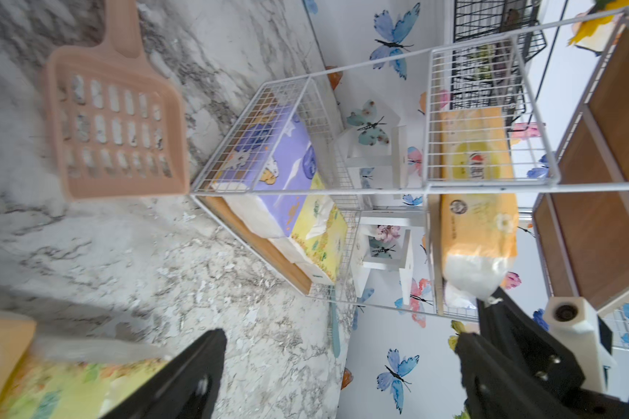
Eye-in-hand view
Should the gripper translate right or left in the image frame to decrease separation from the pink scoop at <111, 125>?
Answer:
left
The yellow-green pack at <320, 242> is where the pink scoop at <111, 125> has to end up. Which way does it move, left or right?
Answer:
right
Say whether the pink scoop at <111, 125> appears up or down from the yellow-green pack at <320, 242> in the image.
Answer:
up
